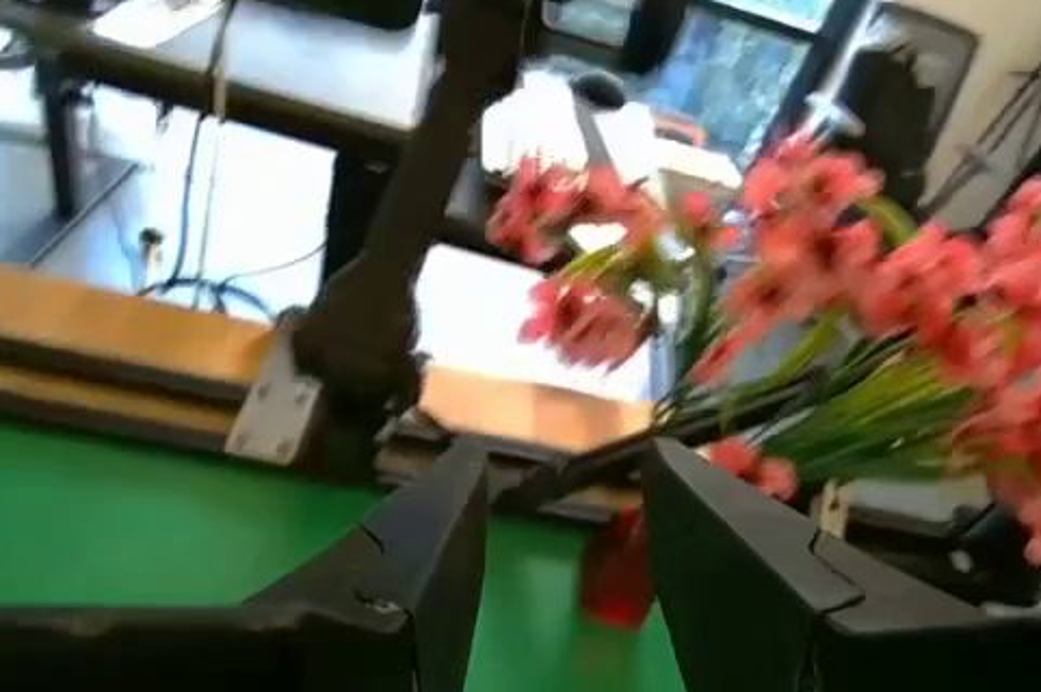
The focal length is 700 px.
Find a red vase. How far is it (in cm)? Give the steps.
Pixel: (615, 578)
Endpoints: (616, 517), (616, 626)
Size in pixels = 626 − 517 = 109 px
Physical size ≈ 7.8 cm
Distance = focal length × physical size ÷ size in pixels = 700 × 7.8 ÷ 109 = 50.1 cm
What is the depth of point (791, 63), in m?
3.238
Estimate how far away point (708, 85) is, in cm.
336.4
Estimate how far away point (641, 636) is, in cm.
51.0
